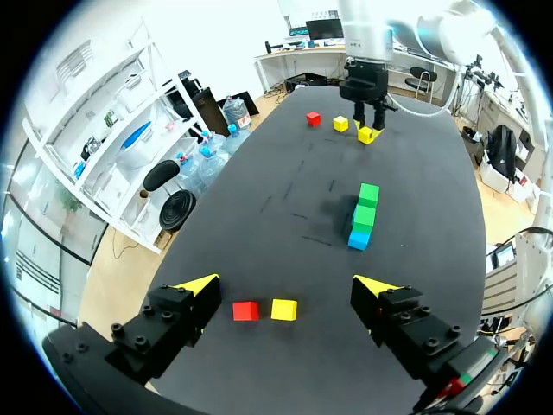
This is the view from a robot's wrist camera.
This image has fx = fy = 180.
1. Which of the two, the surface at column 233, row 297 or the yellow cube near column 284, row 308, is further from the camera?
surface at column 233, row 297
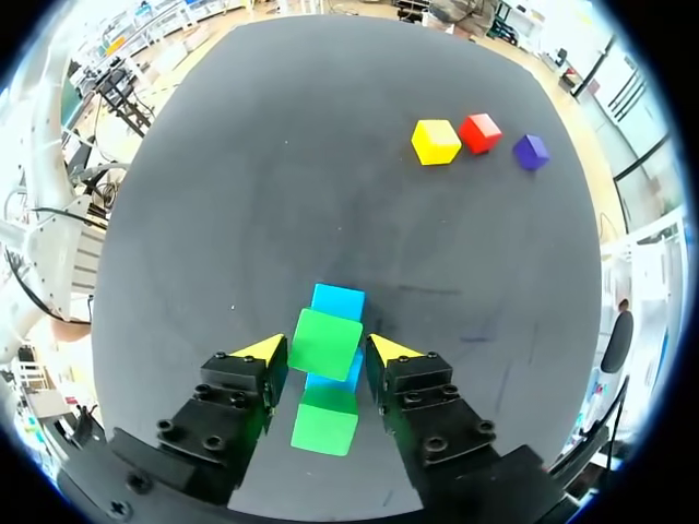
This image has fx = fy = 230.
2. Which of the two, the surface at column 189, row 109 or the surface at column 505, row 275, is further from the camera?
surface at column 189, row 109
